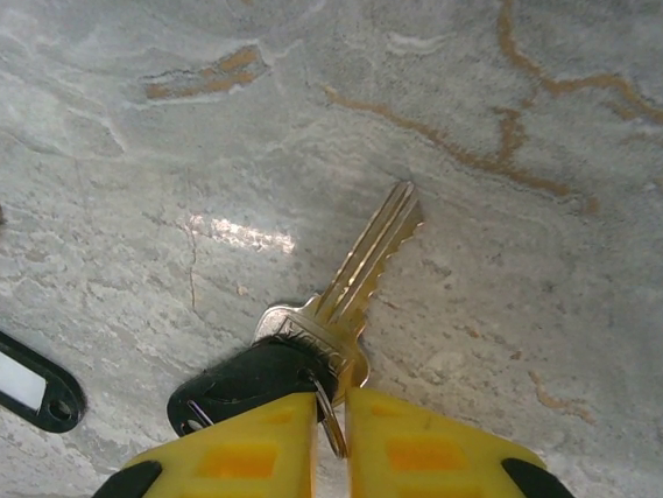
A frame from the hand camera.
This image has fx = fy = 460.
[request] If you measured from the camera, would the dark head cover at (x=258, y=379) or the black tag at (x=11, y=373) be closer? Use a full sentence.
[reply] Looking at the dark head cover at (x=258, y=379) and the black tag at (x=11, y=373), the camera sits closer to the dark head cover.
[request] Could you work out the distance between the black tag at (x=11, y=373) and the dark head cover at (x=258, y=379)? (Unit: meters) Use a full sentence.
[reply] The distance from the black tag at (x=11, y=373) to the dark head cover at (x=258, y=379) is 0.078 meters.
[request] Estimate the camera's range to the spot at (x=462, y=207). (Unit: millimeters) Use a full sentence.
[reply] From the viewpoint of this photo, the spot at (x=462, y=207) is 77 millimeters away.
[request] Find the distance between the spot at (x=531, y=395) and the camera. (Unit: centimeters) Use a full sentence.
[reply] Relative to the camera, the spot at (x=531, y=395) sits at a depth of 8.9 centimeters.
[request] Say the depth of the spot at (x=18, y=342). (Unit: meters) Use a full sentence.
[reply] The distance between the lens and the spot at (x=18, y=342) is 0.119 meters.
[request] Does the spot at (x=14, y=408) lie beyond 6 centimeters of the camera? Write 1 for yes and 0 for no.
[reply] 1
